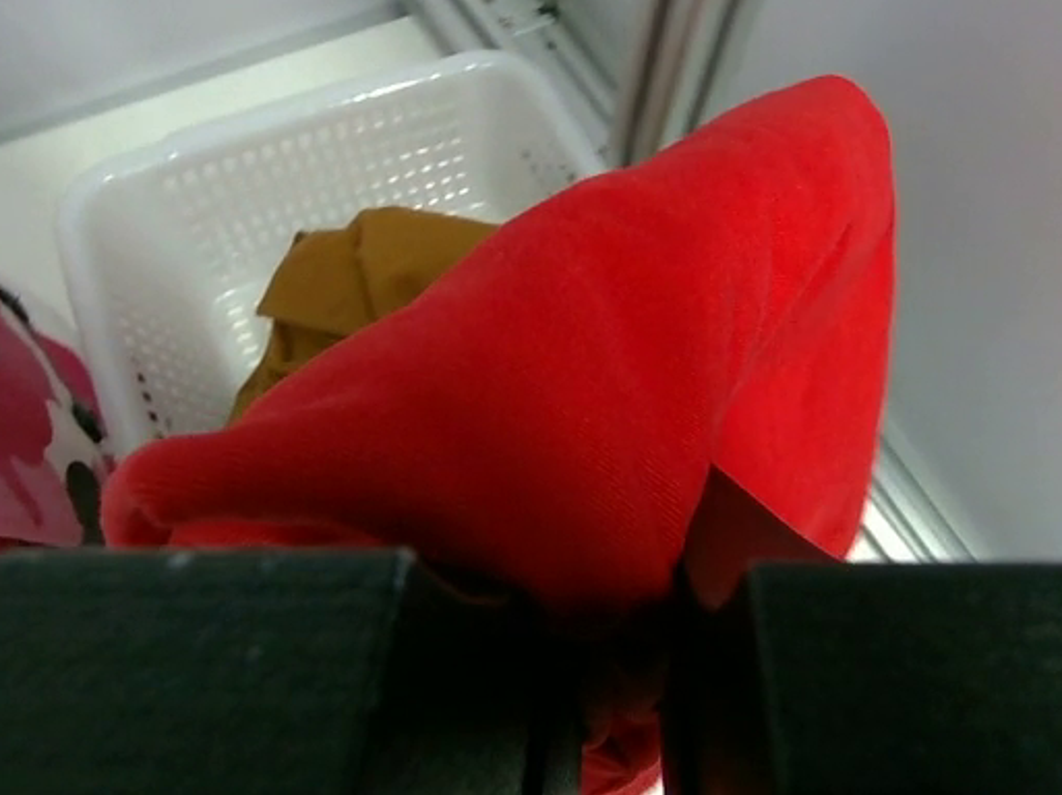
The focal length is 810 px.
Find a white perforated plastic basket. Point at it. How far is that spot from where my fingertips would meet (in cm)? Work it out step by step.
Where the fingertips would meet: at (626, 404), depth ~ 14.9 cm
White perforated plastic basket: at (232, 205), depth ~ 44.9 cm
Ahead = object depth - fingertip depth = 44.9 - 14.9 = 30.0 cm
Right of the fingertips ~ -22.2 cm
Down from the fingertips ~ -7.6 cm
Straight-line distance = sqrt(ahead**2 + right**2 + down**2) = sqrt(30.0**2 + (-22.2)**2 + (-7.6)**2) = 38.1 cm
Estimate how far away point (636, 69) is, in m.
0.373
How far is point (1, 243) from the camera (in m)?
0.496
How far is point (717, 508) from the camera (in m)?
0.093
